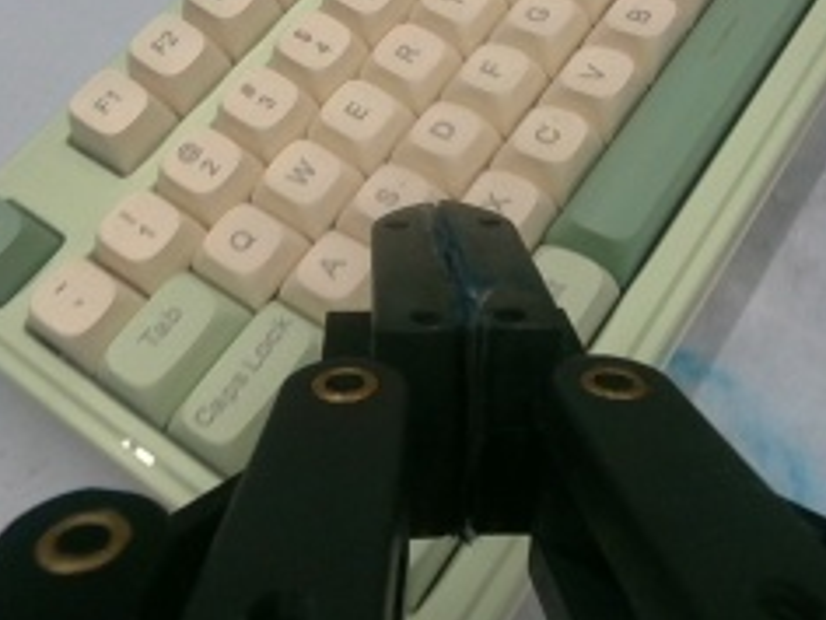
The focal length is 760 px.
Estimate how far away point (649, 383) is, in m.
0.079
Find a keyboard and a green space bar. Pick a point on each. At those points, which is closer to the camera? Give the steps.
Keyboard: at (558, 61), depth ~ 16.5 cm
Green space bar: at (624, 204), depth ~ 14.4 cm
Depths: 14.4 < 16.5
Closer to the camera: green space bar
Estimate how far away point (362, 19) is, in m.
0.170
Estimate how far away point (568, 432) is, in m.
0.075
